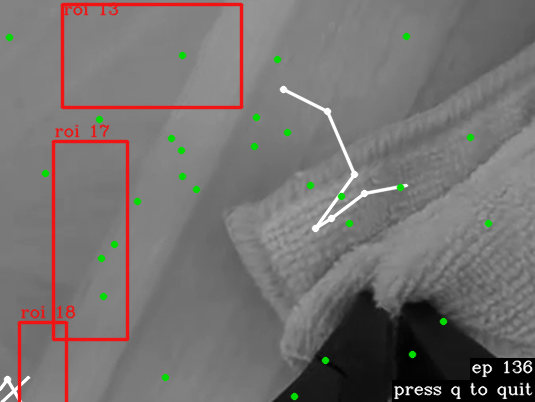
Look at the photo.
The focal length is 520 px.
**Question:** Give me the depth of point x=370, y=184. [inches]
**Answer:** Approximately 3.9 in.

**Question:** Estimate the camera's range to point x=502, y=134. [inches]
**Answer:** Approximately 3.8 in.

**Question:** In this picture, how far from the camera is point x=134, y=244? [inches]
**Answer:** Approximately 4.1 in.

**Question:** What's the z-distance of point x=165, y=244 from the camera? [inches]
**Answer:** Approximately 4.1 in.

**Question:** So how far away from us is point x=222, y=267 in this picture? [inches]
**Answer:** Approximately 4.1 in.

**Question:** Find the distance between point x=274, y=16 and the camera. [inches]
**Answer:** Approximately 4.1 in.

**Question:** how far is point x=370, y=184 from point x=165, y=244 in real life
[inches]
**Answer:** Approximately 1.6 in.

